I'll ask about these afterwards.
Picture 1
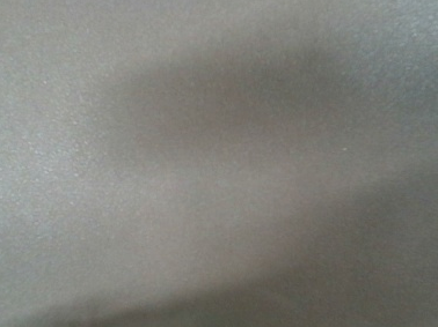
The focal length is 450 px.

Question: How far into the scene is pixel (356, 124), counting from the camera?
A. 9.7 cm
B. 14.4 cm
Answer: B

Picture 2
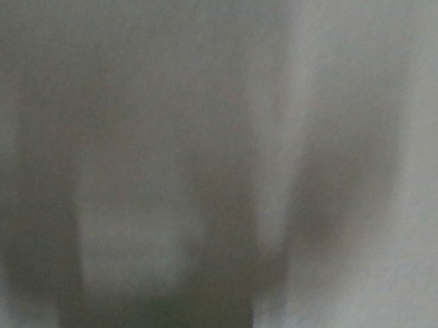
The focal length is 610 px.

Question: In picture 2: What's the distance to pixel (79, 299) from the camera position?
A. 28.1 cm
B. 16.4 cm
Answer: B

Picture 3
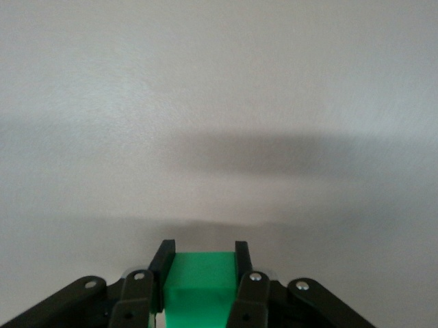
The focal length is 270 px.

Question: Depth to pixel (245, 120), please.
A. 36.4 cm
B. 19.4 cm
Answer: B

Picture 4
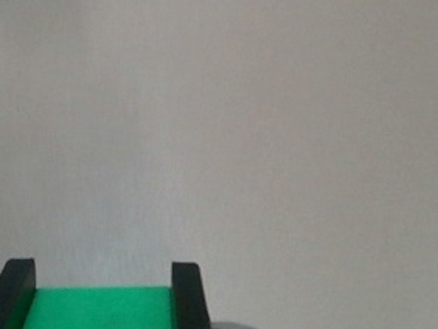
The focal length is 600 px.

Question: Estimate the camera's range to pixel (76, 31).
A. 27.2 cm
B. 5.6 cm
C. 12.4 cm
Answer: A

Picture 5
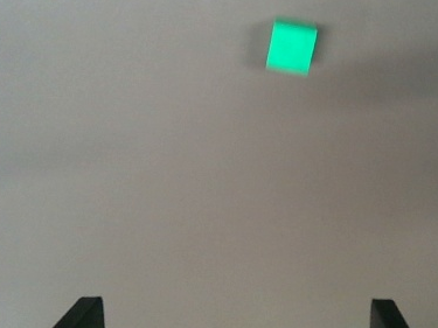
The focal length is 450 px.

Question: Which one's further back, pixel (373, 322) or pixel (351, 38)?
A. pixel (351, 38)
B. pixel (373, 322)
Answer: A

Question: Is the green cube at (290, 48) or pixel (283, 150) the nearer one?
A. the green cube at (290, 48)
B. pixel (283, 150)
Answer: A

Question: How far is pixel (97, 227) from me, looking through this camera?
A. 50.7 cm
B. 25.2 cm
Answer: A

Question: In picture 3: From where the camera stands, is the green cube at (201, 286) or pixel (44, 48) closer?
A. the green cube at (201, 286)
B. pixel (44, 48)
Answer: A

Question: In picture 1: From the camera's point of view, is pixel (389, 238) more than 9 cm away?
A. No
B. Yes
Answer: B

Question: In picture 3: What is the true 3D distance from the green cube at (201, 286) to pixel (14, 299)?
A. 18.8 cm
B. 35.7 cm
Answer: A

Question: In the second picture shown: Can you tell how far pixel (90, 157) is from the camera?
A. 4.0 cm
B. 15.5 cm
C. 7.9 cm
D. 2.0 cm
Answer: B

